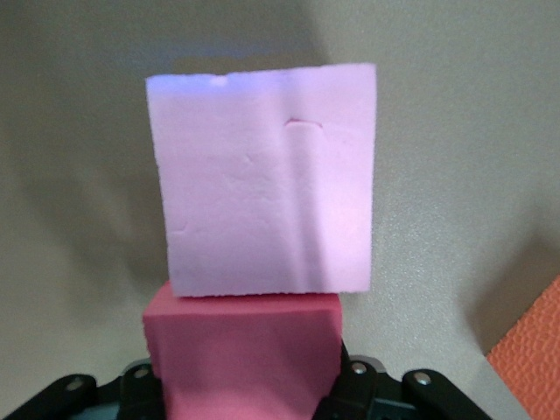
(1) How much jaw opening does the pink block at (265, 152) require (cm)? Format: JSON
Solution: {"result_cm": 5.8}
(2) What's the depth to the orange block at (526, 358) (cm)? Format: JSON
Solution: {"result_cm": 14.5}
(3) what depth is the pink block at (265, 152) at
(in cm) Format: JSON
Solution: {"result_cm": 9.0}
